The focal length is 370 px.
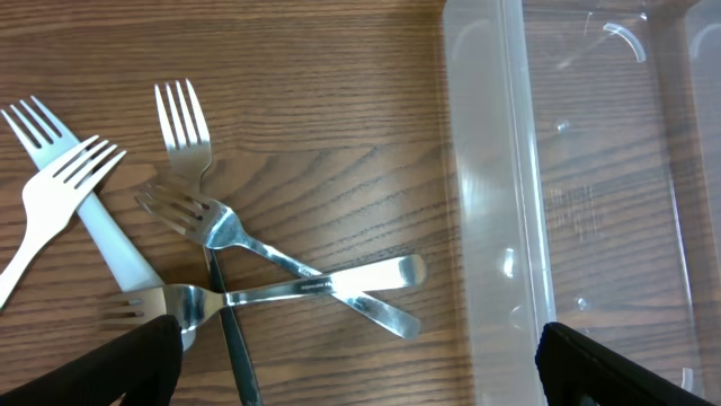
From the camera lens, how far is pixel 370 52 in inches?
9.43

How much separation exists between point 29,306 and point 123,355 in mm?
182

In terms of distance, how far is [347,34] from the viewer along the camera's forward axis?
9.40 inches

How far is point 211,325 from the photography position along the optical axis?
0.207 metres

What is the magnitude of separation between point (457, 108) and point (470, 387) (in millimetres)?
176

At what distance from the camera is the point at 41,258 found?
19.9 centimetres

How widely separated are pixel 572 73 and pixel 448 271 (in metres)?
0.168

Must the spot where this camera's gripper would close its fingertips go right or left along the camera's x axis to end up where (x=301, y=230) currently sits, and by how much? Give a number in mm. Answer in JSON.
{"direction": "left", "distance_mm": 36}

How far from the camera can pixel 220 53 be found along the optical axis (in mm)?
226

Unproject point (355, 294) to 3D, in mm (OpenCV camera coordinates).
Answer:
(-4, 54, 218)

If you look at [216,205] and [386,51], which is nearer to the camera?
[216,205]

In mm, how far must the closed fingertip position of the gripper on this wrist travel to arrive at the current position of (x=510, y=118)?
103

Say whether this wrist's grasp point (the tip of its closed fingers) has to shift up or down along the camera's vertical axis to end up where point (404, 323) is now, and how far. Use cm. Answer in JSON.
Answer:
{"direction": "down", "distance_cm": 3.8}

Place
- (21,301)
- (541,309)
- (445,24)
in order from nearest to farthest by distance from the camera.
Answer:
(541,309)
(21,301)
(445,24)

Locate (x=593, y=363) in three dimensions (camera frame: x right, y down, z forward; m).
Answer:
(0.047, 0.032, 0.073)

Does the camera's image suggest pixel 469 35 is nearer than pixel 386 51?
Yes

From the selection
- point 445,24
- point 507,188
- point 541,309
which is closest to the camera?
point 541,309

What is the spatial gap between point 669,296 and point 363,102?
249mm

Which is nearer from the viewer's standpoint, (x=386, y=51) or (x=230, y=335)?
(x=230, y=335)

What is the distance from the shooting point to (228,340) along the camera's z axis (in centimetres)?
20.7

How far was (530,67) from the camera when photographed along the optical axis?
254mm

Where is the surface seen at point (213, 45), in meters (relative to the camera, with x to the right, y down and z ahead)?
(-0.092, -0.099, 0.226)

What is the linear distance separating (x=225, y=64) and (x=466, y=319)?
0.218 m

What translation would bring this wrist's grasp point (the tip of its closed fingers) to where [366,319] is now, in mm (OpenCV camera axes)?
(4, 35, 125)

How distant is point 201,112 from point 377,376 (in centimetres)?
19.0

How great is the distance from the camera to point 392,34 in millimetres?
243

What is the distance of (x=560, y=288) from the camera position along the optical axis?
0.239 m
